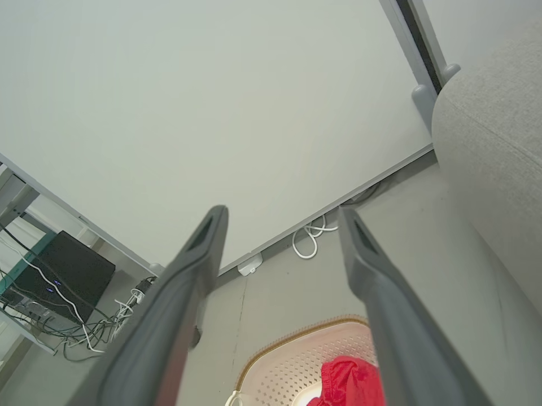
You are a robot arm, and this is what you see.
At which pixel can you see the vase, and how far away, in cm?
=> Not visible
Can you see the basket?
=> Yes
